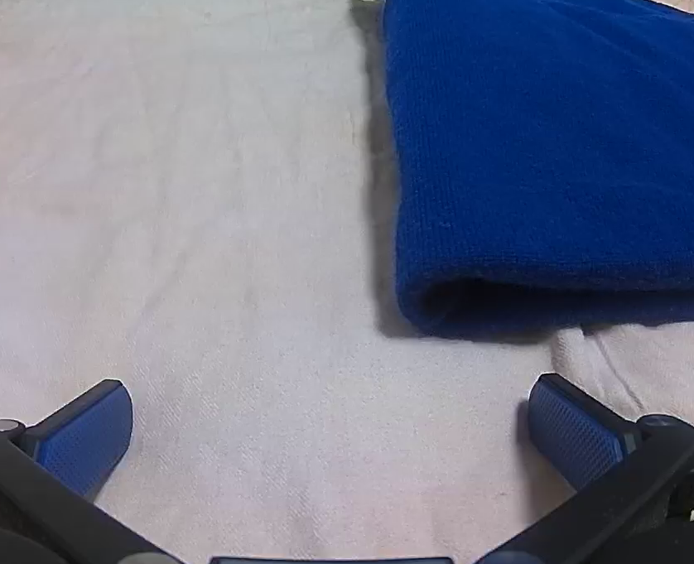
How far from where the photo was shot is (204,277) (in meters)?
0.188

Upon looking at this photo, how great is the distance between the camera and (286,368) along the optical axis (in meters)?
0.162

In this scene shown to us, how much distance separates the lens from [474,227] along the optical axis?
16.3 centimetres

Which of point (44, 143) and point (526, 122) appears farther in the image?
point (44, 143)

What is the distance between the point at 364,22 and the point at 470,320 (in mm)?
245

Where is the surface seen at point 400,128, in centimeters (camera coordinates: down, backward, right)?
(-4.9, -19.8, 1.7)

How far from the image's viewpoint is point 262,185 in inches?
8.86

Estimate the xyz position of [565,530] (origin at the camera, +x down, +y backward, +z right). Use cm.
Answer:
(3.0, -6.7, 2.6)

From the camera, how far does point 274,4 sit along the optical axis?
379mm

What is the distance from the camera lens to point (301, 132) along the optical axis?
0.253 meters

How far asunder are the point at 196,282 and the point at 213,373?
0.036 metres

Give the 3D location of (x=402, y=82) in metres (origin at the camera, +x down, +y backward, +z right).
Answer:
(-0.072, -0.217, 0.020)

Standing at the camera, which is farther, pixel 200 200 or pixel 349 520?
pixel 200 200

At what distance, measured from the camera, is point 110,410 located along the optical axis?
5.17 inches

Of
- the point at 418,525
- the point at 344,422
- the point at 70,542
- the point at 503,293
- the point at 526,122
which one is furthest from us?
the point at 526,122

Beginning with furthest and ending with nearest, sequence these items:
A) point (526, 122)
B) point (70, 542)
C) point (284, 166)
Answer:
point (284, 166), point (526, 122), point (70, 542)

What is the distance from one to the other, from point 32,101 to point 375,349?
233mm

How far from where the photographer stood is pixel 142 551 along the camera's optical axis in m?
0.065

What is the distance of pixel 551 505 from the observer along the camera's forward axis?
13.0 centimetres

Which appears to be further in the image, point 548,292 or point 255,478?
point 548,292

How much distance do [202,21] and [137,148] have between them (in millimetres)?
157

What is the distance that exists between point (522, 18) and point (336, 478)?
21.1cm

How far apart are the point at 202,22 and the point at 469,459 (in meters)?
0.319
